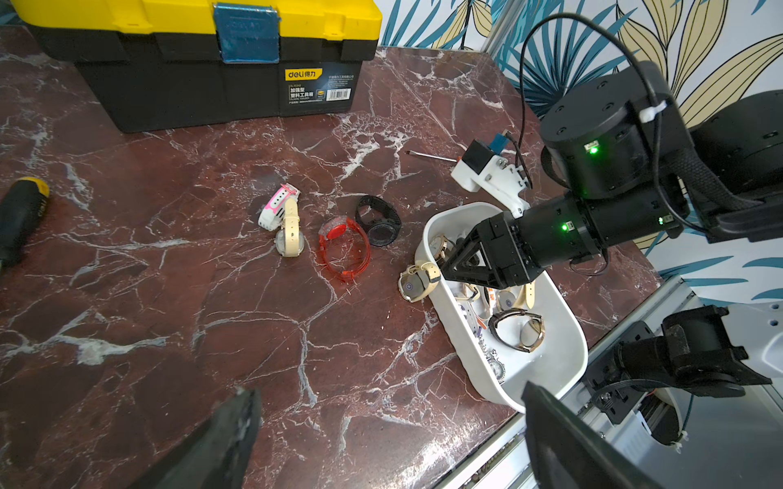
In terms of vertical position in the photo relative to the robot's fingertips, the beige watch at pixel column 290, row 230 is further up.
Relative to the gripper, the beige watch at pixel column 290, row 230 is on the left.
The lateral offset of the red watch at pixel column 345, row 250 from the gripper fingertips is 0.06 m to the left.
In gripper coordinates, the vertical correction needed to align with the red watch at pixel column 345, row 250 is 0.09 m down.
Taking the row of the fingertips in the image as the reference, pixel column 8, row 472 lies below it.
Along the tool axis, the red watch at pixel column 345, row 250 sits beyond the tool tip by 0.27 m.
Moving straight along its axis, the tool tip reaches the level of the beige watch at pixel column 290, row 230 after 0.21 m.
